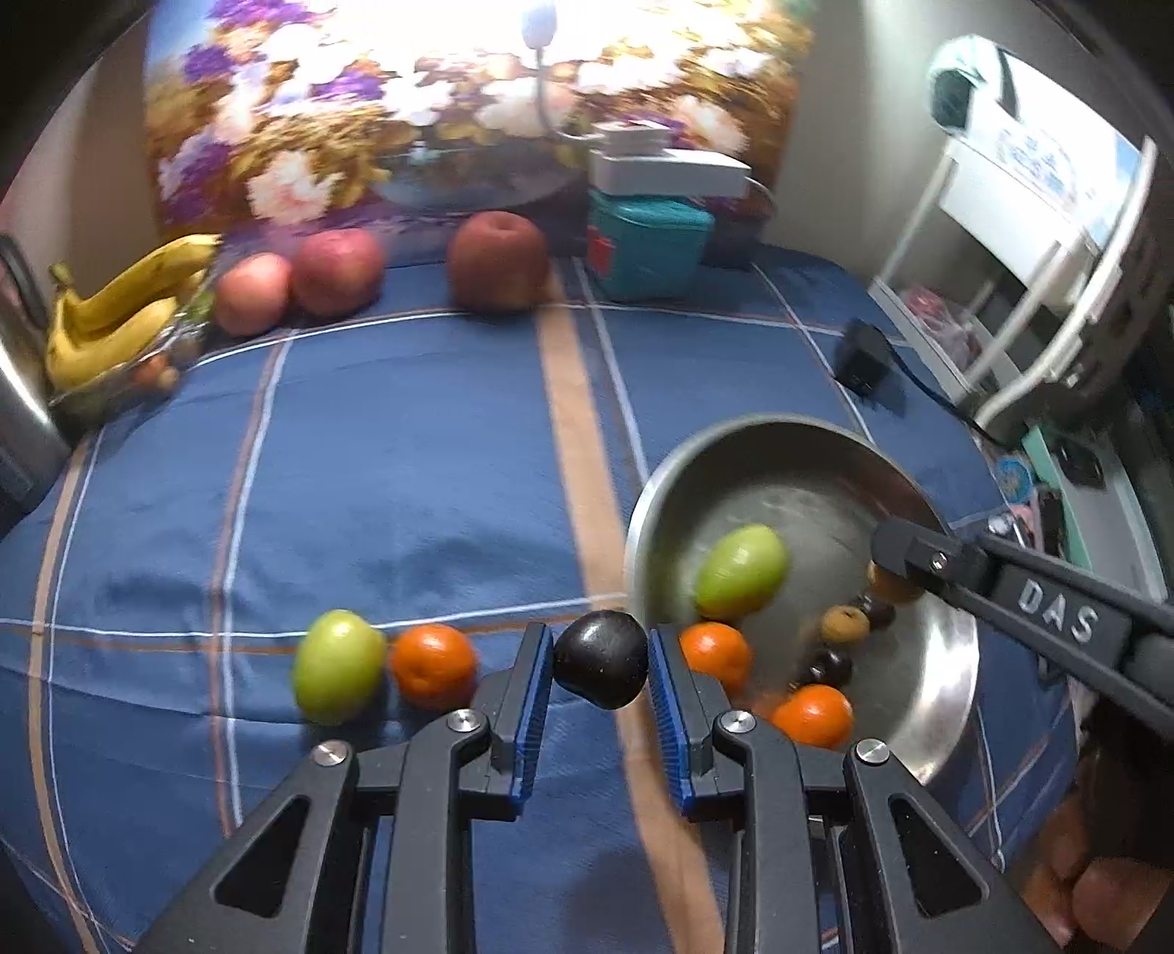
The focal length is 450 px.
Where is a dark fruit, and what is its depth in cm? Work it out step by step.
Position in the image: (601, 654)
Endpoints: (582, 696), (626, 613)
Apparent size = sqrt((626 - 582)**2 + (696 - 613)**2) = 94 px
Physical size ~ 2.6 cm
Depth = focal length * physical size / apparent size = 450 * 2.6 / 94 = 12.4 cm
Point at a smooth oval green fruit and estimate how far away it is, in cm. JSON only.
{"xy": [748, 564], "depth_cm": 19.7}
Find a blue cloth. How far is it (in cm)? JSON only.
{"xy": [373, 465], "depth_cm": 22.8}
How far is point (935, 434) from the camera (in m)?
0.332
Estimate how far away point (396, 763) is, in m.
0.065
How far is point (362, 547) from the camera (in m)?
0.205
